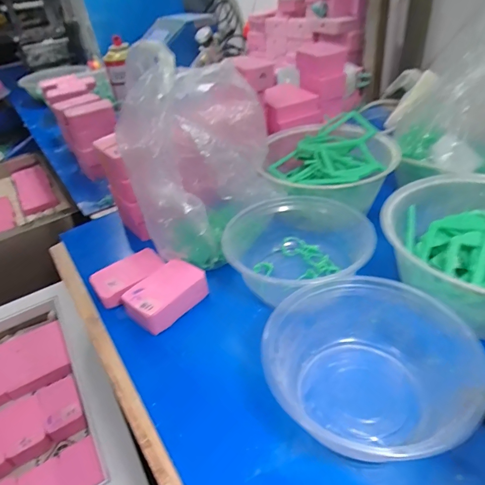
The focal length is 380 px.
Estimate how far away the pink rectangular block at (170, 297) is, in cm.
37.0
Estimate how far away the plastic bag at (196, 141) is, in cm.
36.4
